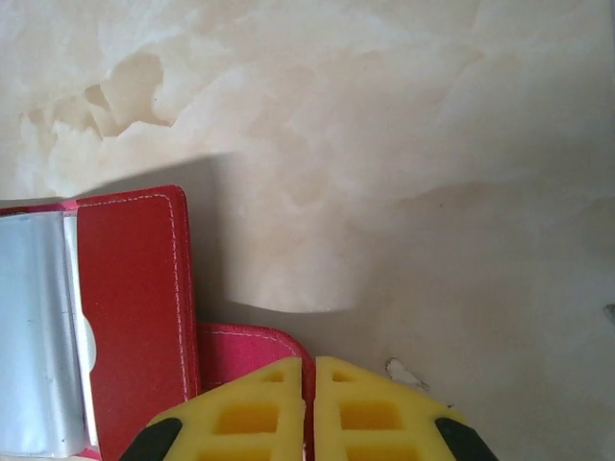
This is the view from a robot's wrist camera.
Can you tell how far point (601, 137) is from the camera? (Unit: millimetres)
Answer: 78 millimetres
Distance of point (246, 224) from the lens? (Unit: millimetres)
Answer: 116 millimetres
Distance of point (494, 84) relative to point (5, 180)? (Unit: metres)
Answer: 0.20 metres
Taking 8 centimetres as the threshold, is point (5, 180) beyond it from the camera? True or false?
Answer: True
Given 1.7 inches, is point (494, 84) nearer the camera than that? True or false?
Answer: False
